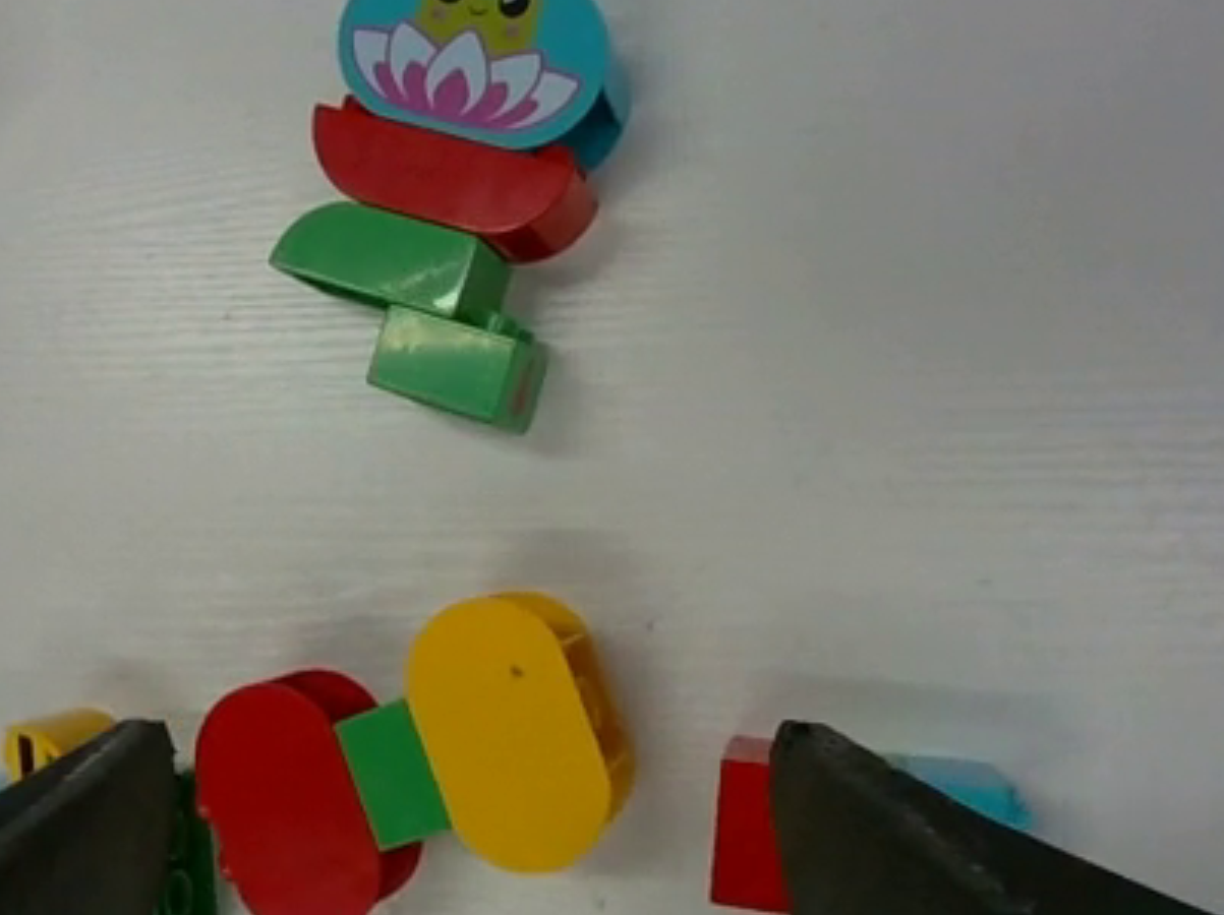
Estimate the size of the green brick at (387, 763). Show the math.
Real size ≈ 3.1 cm
Opposite edges: (368, 711), (416, 839)
Size in pixels = √((416 - 368)² + (839 - 711)²) = 137 px
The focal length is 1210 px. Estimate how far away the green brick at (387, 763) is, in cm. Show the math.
Depth = focal length × real size / size in pixels = 1210 × 3.1 / 137 = 27.4 cm
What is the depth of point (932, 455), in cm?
26.6
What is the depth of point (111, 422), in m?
0.325
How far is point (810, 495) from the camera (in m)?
0.274
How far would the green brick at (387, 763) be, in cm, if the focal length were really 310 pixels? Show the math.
Depth = focal length × real size / size in pixels = 310 × 3.1 / 137 = 7.0 cm
